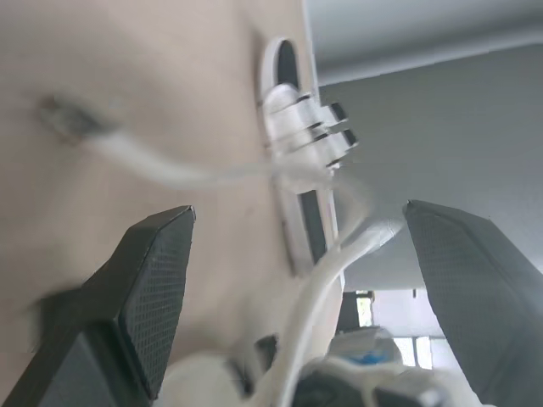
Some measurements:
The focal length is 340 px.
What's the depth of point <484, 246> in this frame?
Approximately 70 mm.
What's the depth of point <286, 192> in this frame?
Approximately 365 mm.
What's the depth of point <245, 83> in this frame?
Approximately 343 mm.
